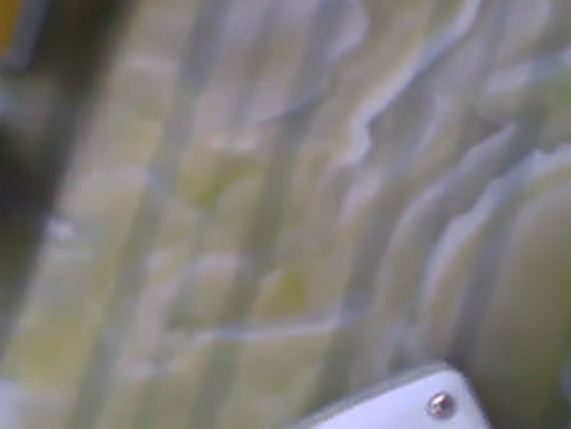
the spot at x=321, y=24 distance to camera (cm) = 41
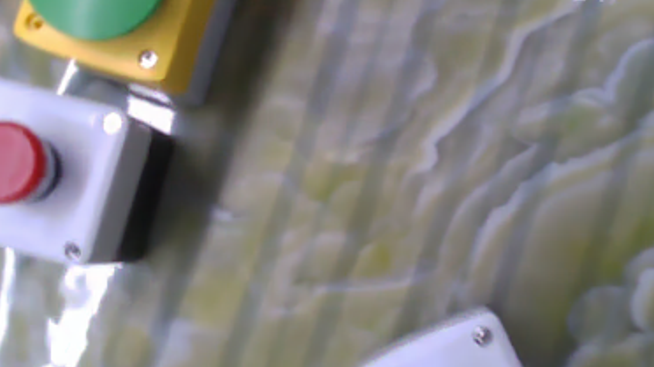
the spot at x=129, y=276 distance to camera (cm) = 41
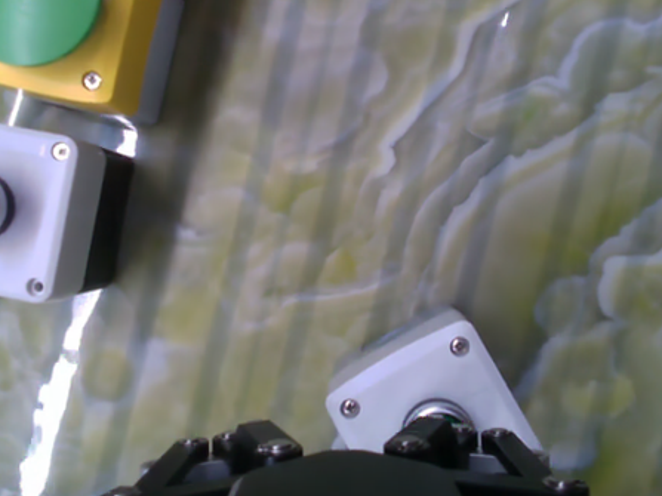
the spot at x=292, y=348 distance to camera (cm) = 35
